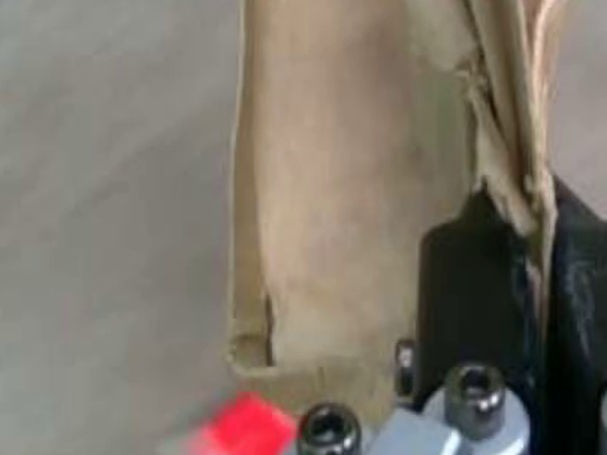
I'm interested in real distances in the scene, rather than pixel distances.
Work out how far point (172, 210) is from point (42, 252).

4.8 centimetres

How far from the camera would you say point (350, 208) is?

15.0 centimetres

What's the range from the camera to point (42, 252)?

29.1 centimetres

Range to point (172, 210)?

30.9 centimetres

